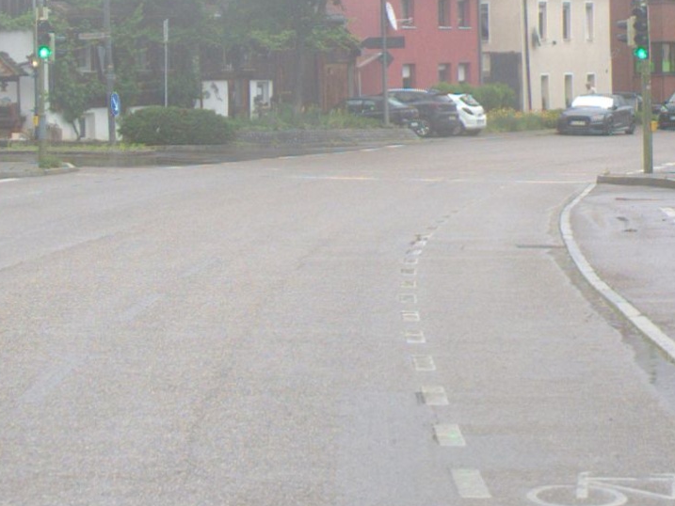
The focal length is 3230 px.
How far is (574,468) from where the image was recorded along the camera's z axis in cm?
1385

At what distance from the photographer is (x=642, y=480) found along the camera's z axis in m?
13.5

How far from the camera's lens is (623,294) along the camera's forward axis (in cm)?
2573

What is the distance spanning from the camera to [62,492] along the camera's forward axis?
12.8 m

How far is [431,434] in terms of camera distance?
15.2 m
